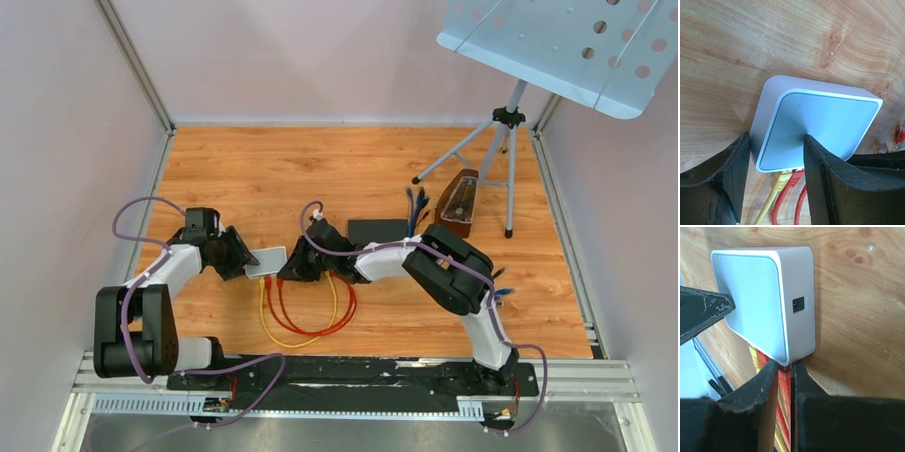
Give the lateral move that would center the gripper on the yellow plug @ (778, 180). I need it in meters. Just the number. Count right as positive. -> 0.002
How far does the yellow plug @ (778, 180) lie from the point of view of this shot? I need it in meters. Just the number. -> 0.177
